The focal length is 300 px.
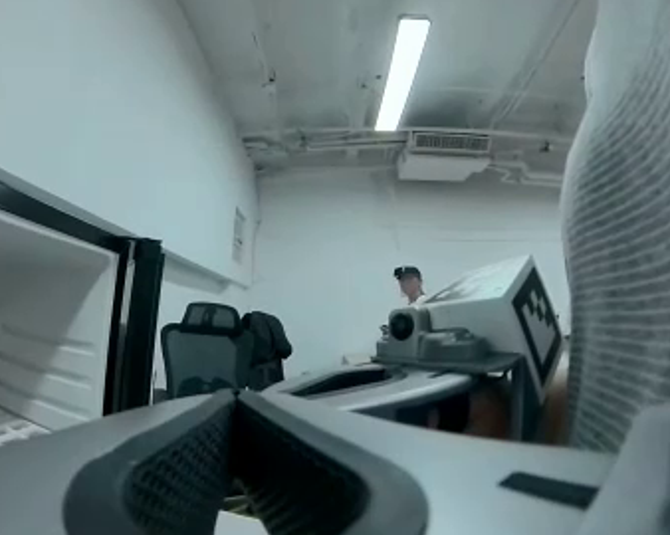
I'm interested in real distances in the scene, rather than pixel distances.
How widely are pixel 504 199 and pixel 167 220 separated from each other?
3.570 metres

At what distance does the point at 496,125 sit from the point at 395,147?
1085 mm

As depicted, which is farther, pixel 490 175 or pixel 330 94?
pixel 490 175

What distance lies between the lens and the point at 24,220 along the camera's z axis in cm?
15.0

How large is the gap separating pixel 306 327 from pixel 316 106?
222.5cm

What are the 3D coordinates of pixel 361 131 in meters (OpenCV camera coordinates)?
(0.318, -1.342, 2.911)

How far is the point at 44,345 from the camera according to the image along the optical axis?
247mm

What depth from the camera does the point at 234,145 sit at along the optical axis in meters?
2.578

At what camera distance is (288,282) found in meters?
3.271

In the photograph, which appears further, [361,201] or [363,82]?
[361,201]

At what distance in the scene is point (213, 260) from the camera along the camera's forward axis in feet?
7.108

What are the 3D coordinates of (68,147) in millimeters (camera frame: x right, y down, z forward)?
(-902, -423, 711)

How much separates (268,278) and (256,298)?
26.0cm

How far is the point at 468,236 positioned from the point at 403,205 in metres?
0.799

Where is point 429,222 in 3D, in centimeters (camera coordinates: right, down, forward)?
(104.6, -47.6, 340.5)

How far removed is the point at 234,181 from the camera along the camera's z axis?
2.606 meters

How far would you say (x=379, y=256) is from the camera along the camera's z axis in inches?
130.99

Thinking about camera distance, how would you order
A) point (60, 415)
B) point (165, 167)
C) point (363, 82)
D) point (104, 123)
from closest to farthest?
1. point (60, 415)
2. point (104, 123)
3. point (165, 167)
4. point (363, 82)

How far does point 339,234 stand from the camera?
3354 mm

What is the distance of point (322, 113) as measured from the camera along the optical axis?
2.680m

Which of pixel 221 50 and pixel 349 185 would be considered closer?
pixel 221 50

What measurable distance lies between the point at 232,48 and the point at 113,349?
2.316m

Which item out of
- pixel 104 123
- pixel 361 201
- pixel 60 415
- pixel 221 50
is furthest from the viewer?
pixel 361 201
